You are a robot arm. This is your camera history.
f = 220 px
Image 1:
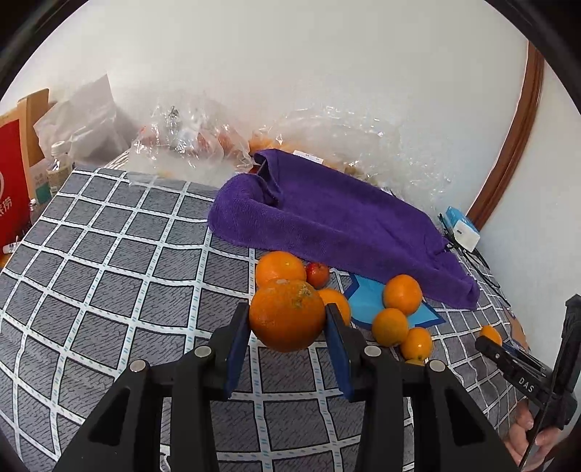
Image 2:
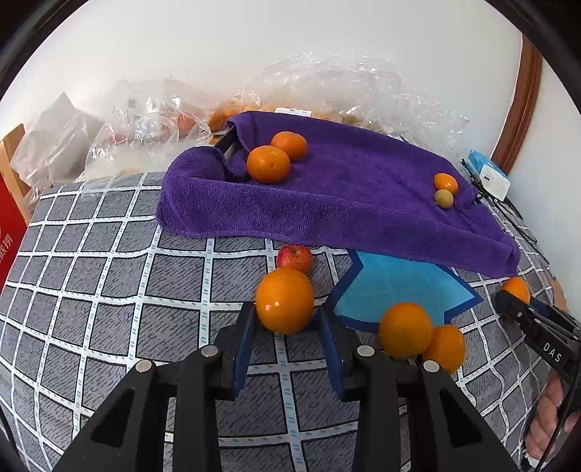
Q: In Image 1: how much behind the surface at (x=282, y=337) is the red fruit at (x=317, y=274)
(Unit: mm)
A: I'd say 91 millimeters.
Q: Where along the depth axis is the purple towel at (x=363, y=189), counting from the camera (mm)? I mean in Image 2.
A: I'd say 217 millimeters.
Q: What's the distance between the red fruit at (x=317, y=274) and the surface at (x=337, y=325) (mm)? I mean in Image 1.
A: It comes to 95 millimeters.
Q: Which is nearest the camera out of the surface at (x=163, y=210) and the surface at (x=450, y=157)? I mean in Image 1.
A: The surface at (x=163, y=210) is closer to the camera.
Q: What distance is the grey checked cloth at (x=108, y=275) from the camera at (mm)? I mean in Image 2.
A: 123 millimeters, roughly.
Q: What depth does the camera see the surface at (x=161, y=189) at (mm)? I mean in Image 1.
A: Roughly 216 millimeters.
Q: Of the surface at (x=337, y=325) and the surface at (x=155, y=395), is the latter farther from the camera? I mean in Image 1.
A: Nope.
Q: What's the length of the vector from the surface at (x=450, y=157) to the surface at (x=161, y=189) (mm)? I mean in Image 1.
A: roughly 690 millimeters
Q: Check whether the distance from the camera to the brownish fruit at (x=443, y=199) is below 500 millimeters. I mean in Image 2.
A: Yep.
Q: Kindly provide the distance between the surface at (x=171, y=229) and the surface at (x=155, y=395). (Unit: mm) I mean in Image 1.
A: It comes to 163 millimeters.
